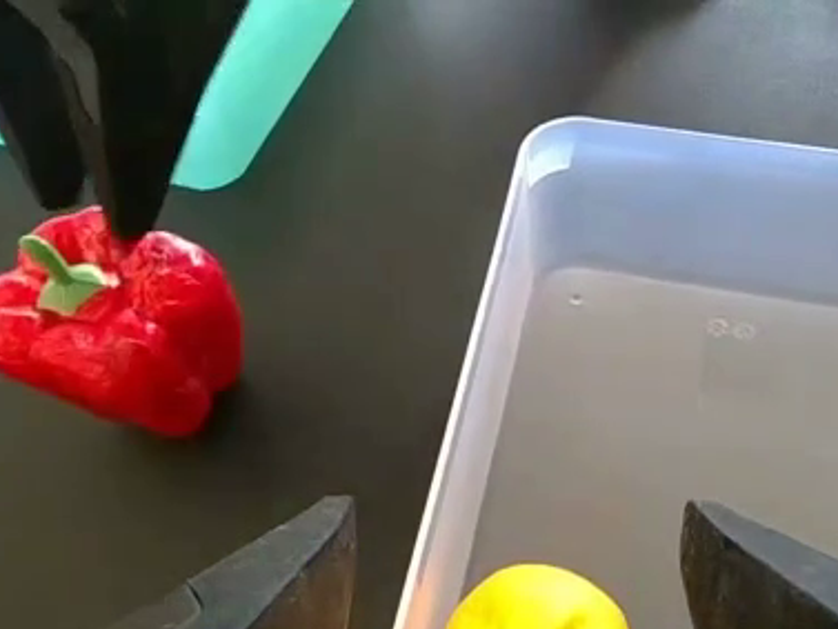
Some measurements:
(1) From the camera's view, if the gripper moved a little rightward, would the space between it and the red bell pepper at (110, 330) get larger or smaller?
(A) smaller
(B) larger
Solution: B
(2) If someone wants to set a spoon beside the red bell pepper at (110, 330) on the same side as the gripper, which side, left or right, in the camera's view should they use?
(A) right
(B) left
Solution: A
